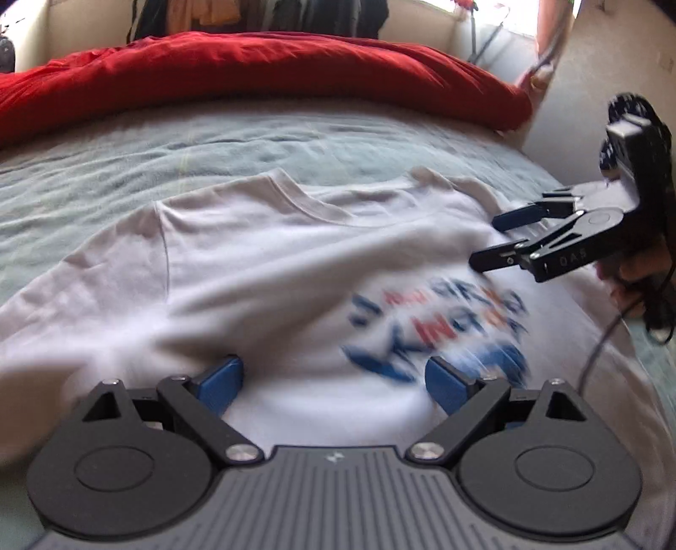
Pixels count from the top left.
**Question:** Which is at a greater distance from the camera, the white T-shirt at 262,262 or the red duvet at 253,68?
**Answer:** the red duvet

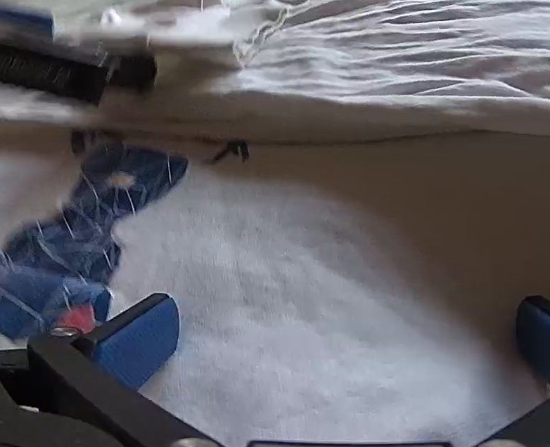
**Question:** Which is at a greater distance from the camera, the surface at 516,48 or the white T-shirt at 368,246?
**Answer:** the surface at 516,48

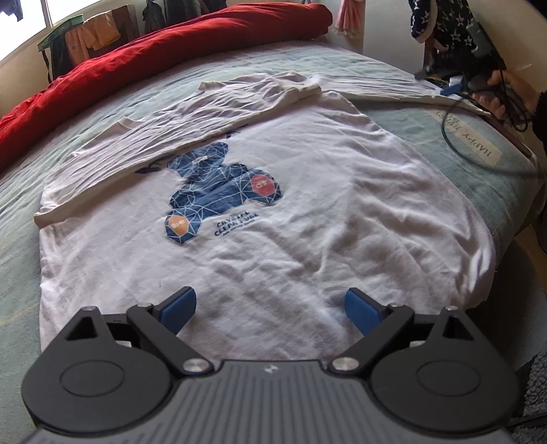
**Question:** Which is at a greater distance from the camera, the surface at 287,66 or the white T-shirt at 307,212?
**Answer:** the surface at 287,66

